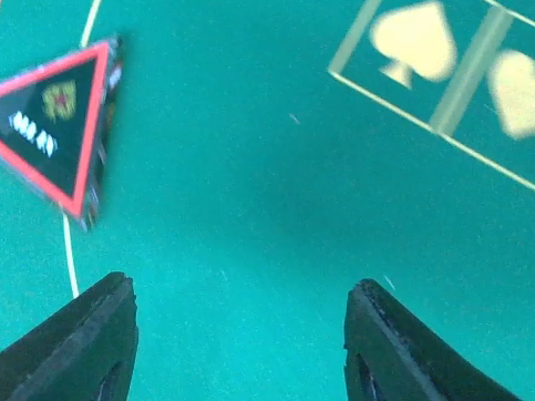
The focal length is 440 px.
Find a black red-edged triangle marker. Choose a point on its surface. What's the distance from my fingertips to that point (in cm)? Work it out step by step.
Where the fingertips would meet: at (245, 301), depth ~ 9.5 cm
Black red-edged triangle marker: at (42, 120), depth ~ 14.8 cm
Ahead = object depth - fingertip depth = 14.8 - 9.5 = 5.3 cm
Right of the fingertips ~ -6.9 cm
Down from the fingertips ~ -4.3 cm
Distance = sqrt(ahead**2 + right**2 + down**2) = sqrt(5.3**2 + (-6.9)**2 + (-4.3)**2) = 9.7 cm
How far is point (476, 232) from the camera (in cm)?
15.1
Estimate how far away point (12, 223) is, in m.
0.16
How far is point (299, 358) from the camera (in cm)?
14.8
